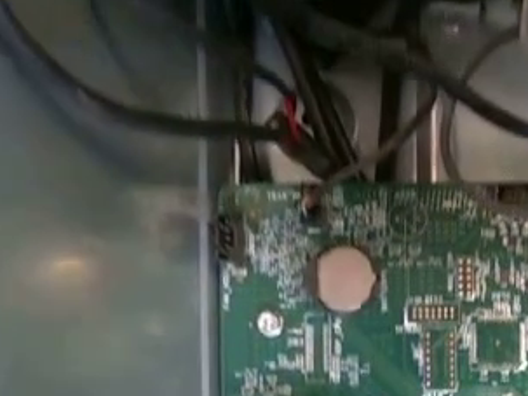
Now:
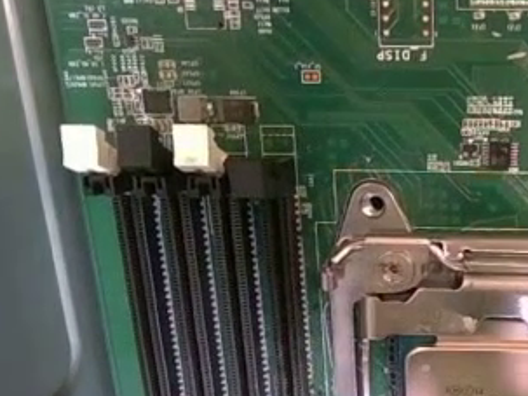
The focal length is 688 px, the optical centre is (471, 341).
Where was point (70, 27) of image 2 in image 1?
[234, 381]
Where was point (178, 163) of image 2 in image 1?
out of view
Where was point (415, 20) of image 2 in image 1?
[446, 376]
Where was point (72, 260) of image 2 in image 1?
out of view
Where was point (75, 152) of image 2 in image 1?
out of view
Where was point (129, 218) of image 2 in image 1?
out of view
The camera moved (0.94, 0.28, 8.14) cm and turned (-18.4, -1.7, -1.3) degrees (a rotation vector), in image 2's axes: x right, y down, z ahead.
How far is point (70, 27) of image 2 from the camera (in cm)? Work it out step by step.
In image 1: (234, 381)
Lens distortion: too large to triangulate
Estimated depth ~ 13.3 cm
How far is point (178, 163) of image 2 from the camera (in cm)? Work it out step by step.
In image 1: out of view, so can't triangulate
Estimated depth ~ 12.2 cm
